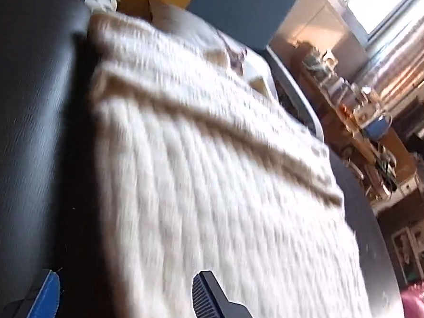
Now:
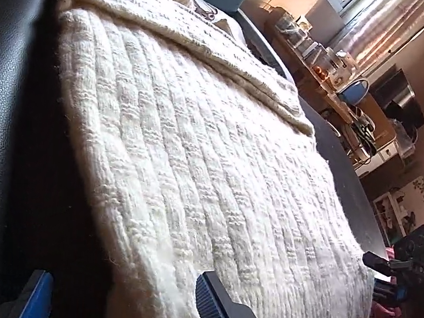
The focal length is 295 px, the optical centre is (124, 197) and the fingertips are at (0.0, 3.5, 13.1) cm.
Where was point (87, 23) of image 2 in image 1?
[125, 120]
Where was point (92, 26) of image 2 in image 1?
[131, 124]
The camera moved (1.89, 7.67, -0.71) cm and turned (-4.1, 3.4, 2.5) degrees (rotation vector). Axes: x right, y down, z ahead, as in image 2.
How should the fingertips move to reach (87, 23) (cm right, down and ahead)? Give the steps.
In image 1: (125, 120)
Lens distortion: too large to triangulate
Depth ≈ 21.6 cm
Right of the camera ≈ -3.2 cm
Down from the camera ≈ -14.7 cm
From the fingertips = (right, down, depth) − fingertips = (-3.2, -14.7, 21.6) − (0.0, 3.5, 13.1) = (-3.2, -18.2, 8.5) cm
If I closed now, would that point be between the fingertips? no
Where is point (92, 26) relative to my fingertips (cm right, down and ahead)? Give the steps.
In image 1: (131, 124)
Lens distortion: too large to triangulate
Depth ≈ 21.7 cm
Right of the camera ≈ -2.7 cm
Down from the camera ≈ -14.4 cm
From the fingertips = (right, down, depth) − fingertips = (-2.7, -14.4, 21.7) − (0.0, 3.5, 13.1) = (-2.7, -17.9, 8.6) cm
If I closed now, would that point be between the fingertips? no
